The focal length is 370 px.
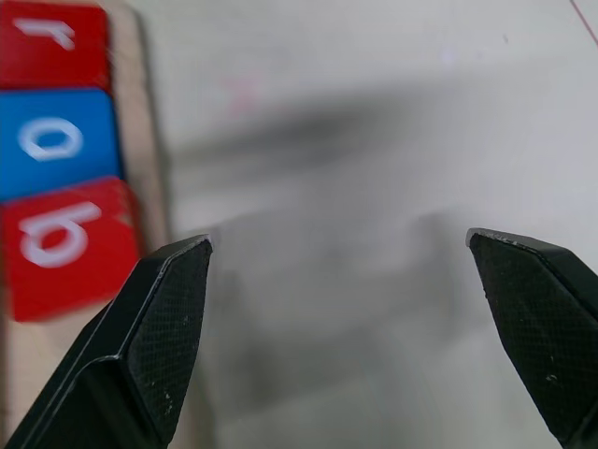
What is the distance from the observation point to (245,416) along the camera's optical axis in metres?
0.100

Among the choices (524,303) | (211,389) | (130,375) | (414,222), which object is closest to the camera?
(130,375)

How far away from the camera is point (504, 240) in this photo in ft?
0.286

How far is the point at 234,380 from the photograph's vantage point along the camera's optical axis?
102mm

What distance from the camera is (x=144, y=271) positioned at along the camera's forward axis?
0.237 feet

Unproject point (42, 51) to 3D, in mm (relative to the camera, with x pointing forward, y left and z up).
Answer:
(110, 76, 52)

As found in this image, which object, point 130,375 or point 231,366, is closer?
point 130,375

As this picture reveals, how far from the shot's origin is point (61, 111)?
0.106m

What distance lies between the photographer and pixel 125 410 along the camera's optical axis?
0.060m

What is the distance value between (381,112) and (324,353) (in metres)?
0.093

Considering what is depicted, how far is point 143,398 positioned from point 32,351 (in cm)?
4.9

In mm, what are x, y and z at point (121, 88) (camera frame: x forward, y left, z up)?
(117, 55, 43)

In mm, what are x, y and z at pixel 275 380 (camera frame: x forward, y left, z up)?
(105, 6, -45)

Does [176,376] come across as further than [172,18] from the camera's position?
No

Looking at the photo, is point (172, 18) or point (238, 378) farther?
point (172, 18)

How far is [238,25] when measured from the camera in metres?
0.143

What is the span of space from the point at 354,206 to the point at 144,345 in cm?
8.6

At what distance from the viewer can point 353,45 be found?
154 millimetres

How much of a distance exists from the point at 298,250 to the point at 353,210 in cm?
2.5

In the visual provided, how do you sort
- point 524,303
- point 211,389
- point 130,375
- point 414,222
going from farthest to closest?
1. point 414,222
2. point 211,389
3. point 524,303
4. point 130,375

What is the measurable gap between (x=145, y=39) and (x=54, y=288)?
9.1cm

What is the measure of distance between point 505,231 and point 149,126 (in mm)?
131

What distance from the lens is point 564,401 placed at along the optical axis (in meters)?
0.067
